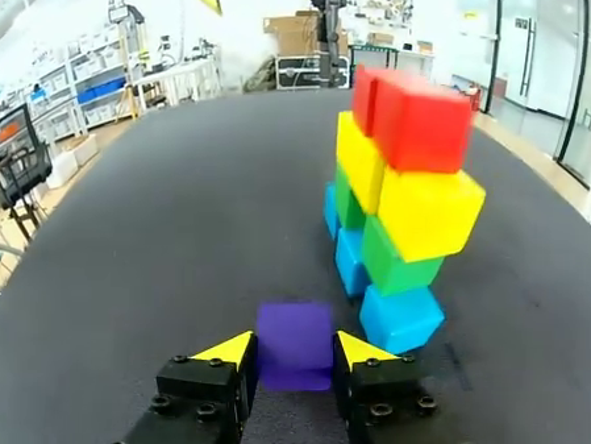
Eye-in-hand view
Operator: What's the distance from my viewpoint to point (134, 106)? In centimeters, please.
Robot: 324.2 cm
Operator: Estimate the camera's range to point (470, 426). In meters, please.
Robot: 0.088 m
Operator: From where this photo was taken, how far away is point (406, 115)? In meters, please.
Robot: 0.082 m
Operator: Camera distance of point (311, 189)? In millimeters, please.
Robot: 254 mm
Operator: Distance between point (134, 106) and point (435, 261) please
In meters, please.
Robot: 4.262 m
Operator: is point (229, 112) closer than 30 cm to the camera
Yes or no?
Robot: No
